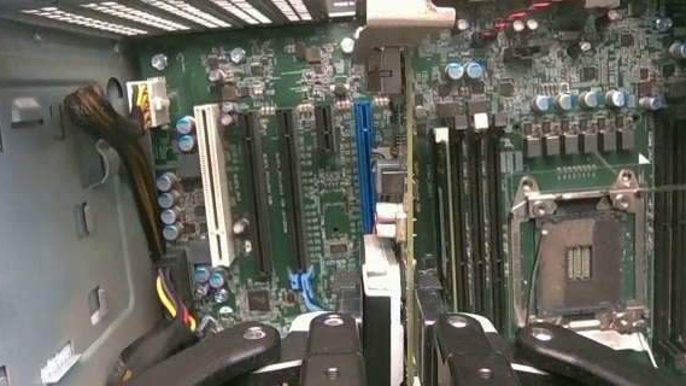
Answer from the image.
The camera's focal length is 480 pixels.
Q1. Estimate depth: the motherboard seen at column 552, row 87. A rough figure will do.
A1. 0.26 meters

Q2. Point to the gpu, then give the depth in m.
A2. column 383, row 304, 0.13 meters

